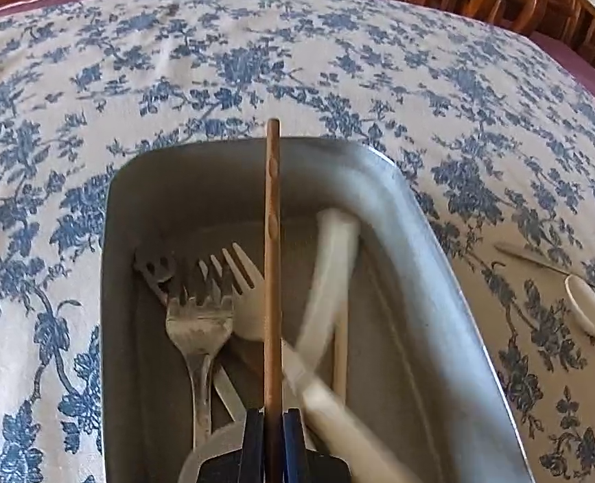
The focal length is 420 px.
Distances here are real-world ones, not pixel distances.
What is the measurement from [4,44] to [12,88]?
0.493ft

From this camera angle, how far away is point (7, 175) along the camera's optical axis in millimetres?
229

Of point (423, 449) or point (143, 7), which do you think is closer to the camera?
point (423, 449)

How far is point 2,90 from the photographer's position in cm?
30.3

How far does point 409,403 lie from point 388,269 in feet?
0.209

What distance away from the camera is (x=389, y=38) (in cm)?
45.4

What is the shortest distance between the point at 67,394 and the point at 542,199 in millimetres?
335

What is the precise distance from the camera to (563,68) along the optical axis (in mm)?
587

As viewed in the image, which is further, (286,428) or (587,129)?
(587,129)

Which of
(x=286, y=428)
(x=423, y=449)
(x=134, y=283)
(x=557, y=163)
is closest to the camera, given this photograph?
(x=286, y=428)

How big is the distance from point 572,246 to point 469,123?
0.458 ft

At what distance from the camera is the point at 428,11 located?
1.960ft

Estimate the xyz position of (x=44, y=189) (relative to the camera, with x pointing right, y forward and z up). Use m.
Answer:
(-0.151, 0.223, 0.038)

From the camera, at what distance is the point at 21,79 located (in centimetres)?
31.7

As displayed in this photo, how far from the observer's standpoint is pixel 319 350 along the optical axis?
0.169 meters

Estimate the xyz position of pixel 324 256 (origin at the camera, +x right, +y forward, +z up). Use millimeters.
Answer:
(13, 202, -7)

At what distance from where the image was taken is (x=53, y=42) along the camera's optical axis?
0.373 m

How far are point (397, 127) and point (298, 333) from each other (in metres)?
0.199

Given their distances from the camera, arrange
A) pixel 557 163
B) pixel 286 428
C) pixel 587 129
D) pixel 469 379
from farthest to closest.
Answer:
pixel 587 129 → pixel 557 163 → pixel 469 379 → pixel 286 428

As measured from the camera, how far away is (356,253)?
21.1 centimetres

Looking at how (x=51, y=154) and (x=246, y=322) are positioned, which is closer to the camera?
(x=246, y=322)

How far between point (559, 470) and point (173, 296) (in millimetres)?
202

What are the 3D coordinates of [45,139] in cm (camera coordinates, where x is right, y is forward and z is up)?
(-17.5, 25.6, 8.0)
